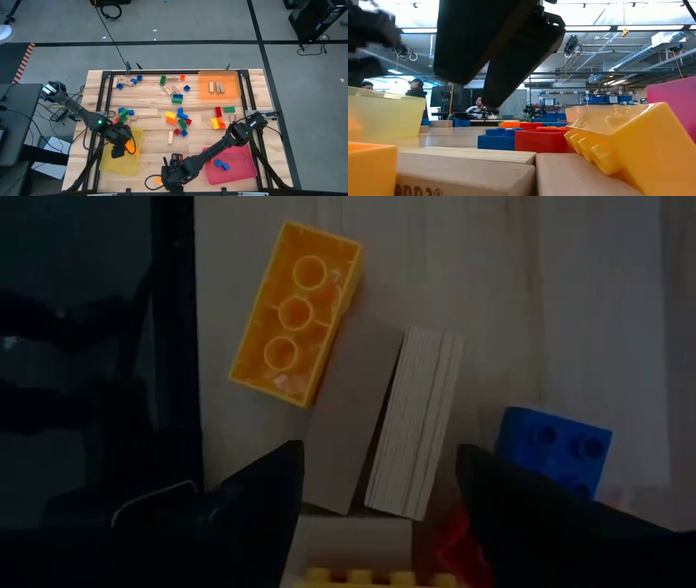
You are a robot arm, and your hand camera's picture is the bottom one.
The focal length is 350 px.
gripper tip distance to the blue brick at (555,449)	6.2 centimetres
distance from fingertips to the yellow brick at (296,311)	6.3 centimetres
